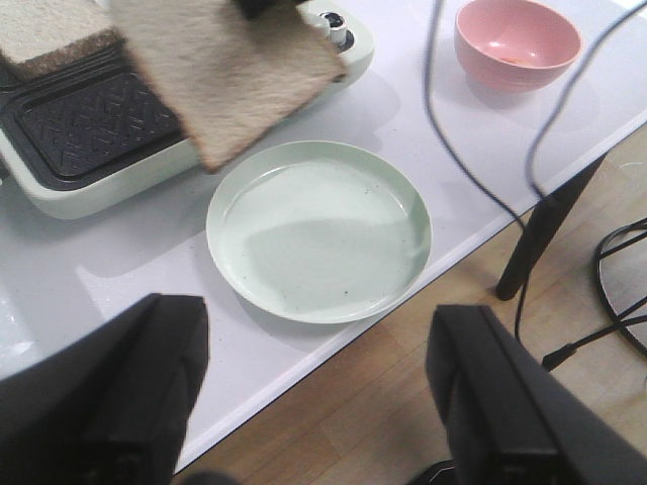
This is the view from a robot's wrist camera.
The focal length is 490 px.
- Length of the straight line joining the spot at pixel (620, 228) and the spot at pixel (584, 364), in cm? Answer in a sentence.
- I get 47.8 cm.
- Determine whether the spot at pixel (20, 183) or the spot at pixel (199, 383) is closer to the camera. Answer in a sentence.
- The spot at pixel (199, 383) is nearer the lens.
- What's the camera's distance to the spot at pixel (620, 228), in cm? Answer in a sentence.
- The camera is 150.9 cm from the spot at pixel (620, 228).
